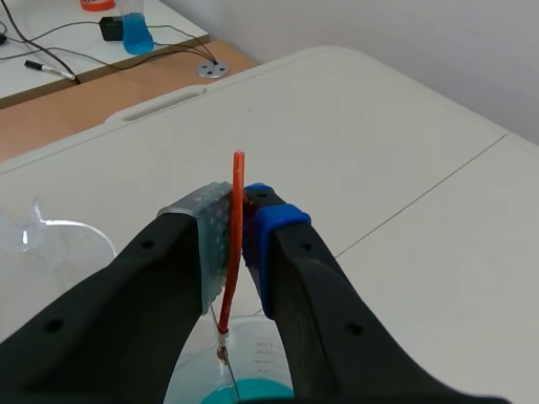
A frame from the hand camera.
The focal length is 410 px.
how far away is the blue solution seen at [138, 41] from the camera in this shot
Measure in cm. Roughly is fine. I'd say 95cm.
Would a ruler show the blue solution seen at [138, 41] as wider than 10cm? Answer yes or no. no
